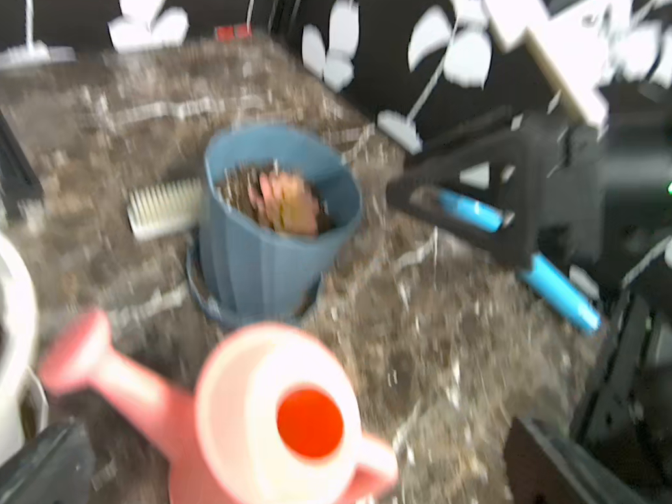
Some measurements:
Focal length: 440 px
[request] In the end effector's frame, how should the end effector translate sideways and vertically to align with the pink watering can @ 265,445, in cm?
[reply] 1.5 centimetres to the left, then 11.9 centimetres down
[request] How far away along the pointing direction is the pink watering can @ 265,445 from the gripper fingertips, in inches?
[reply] 3.2 inches
